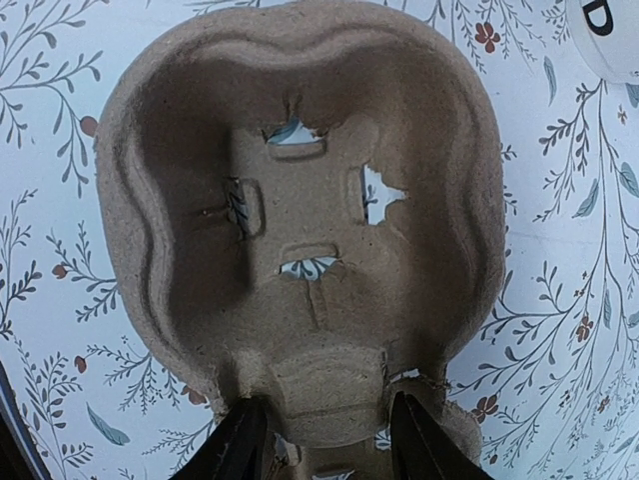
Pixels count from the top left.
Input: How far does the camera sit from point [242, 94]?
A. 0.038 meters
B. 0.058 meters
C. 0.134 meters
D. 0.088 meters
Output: D
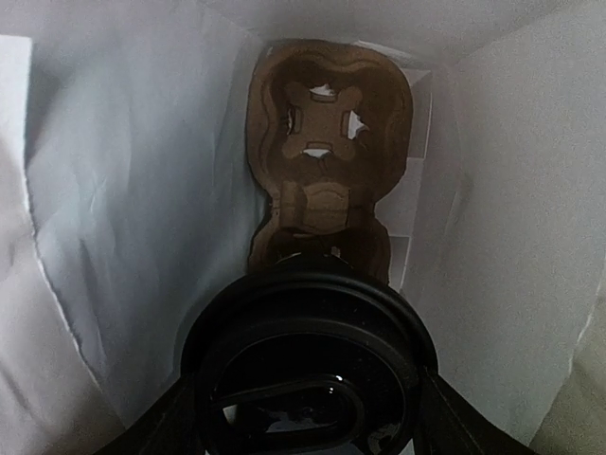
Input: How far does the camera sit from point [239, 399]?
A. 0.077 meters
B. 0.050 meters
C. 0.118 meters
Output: A
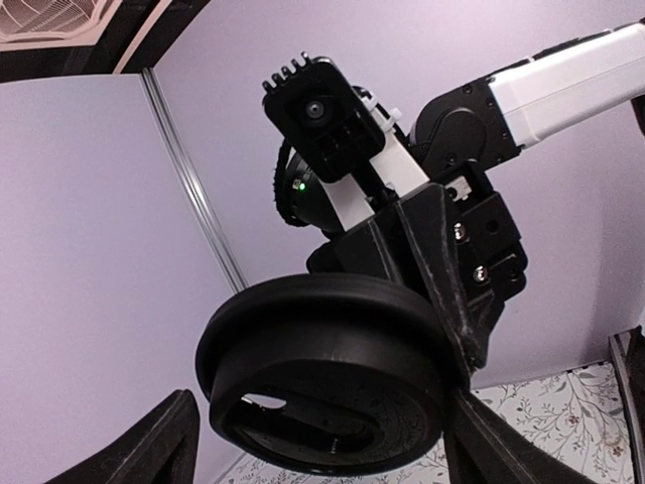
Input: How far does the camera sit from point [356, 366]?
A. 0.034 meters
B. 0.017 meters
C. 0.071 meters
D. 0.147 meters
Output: C
